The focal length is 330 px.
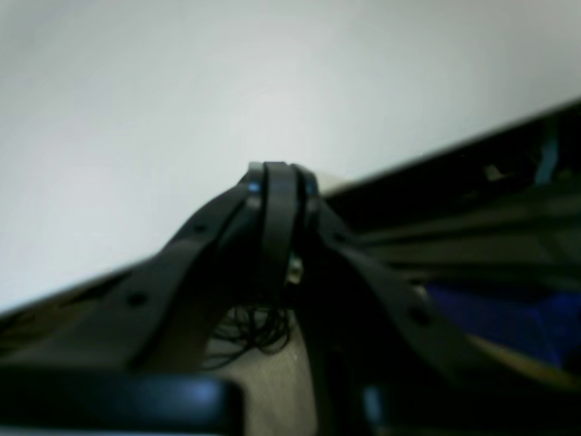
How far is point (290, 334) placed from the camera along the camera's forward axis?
86.9 centimetres

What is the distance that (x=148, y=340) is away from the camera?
53 millimetres

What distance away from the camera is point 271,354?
858mm

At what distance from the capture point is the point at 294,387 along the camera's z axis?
2.799ft

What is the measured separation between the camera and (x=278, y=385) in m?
0.849

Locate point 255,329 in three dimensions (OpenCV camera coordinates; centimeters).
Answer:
(-9.4, 29.3, 85.5)

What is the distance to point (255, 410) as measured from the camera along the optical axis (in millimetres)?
832

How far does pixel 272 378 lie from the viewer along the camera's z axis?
84.9 cm

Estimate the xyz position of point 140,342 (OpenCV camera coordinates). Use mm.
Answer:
(-25, 20, 52)

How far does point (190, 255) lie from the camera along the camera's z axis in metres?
0.075

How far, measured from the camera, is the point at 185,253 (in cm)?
7.6
